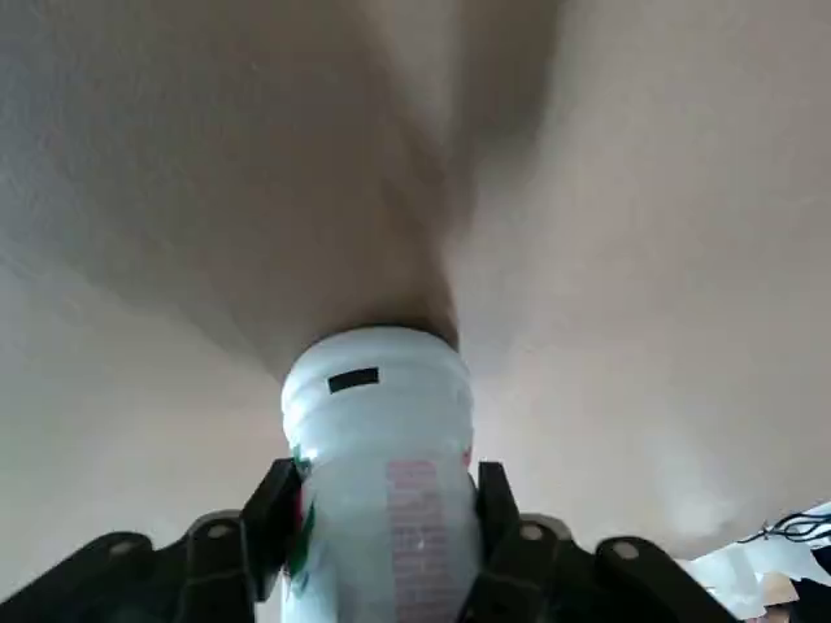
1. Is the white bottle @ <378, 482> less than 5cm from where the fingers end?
Yes
